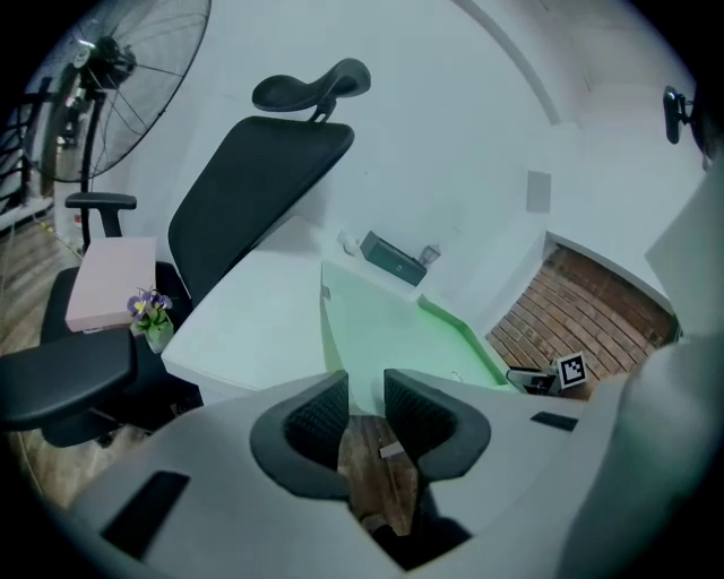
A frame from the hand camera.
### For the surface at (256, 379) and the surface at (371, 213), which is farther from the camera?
surface at (371, 213)

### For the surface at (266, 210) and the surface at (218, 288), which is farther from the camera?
surface at (266, 210)

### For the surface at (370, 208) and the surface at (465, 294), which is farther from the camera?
surface at (465, 294)

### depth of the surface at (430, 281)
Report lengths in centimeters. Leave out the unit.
82.5

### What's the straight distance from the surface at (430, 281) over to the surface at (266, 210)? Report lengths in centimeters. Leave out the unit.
77.8

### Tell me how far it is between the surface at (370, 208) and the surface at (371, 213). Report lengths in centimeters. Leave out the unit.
1.7

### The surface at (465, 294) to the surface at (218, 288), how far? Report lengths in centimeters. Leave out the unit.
108.3

